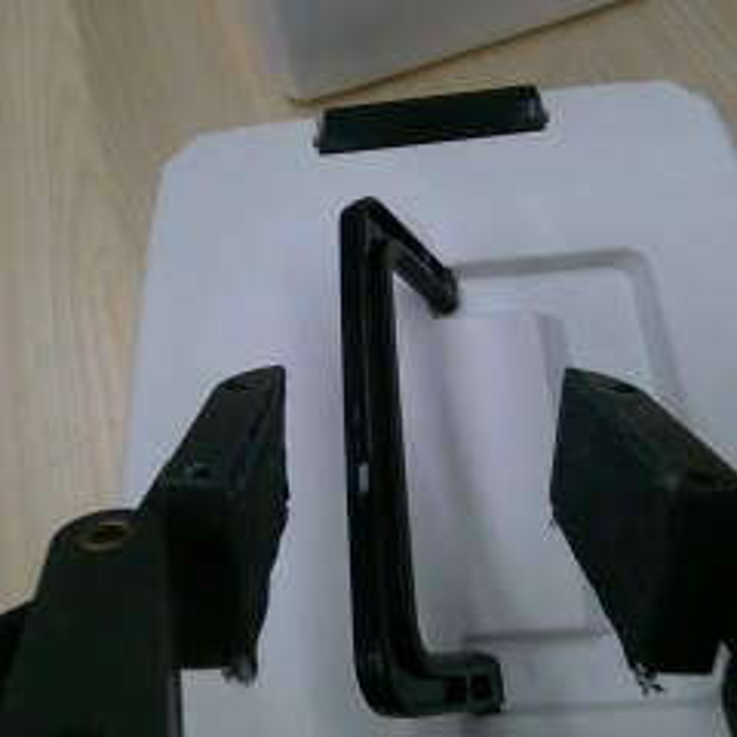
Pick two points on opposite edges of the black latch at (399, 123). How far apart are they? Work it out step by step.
Actual size: about 6.7 cm
Edge pixels: (319, 133), (541, 106)
Apparent size = sqrt((541 - 319)^2 + (133 - 106)^2) = 224 px
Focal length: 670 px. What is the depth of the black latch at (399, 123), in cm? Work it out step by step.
Depth = focal length * actual size / apparent size = 670 * 6.7 / 224 = 20.0 cm
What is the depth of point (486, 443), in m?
0.163
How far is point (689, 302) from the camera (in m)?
0.171
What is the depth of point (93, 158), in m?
0.254
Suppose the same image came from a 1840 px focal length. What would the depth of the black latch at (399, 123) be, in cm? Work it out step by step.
Depth = focal length * actual size / apparent size = 1840 * 6.7 / 224 = 55.0 cm
